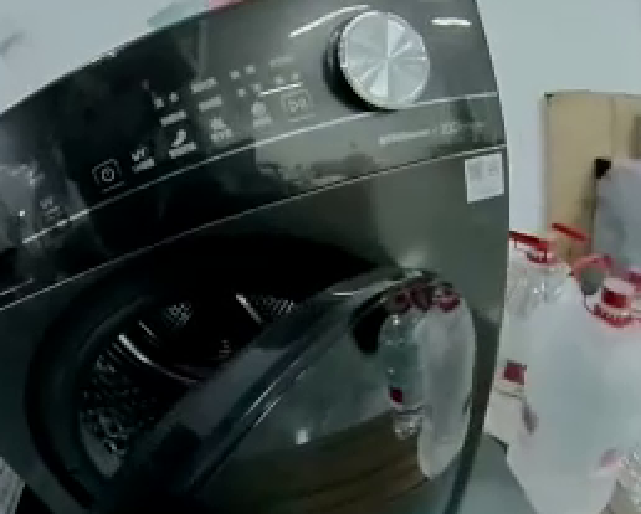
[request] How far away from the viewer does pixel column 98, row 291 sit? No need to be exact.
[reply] 27 cm
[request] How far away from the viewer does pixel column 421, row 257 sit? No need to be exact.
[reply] 34 cm
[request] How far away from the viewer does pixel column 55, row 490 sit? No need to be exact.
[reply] 33 cm
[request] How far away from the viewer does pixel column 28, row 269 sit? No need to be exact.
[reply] 25 cm
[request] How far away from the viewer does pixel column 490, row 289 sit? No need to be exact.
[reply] 37 cm
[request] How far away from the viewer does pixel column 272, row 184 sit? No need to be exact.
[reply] 28 cm
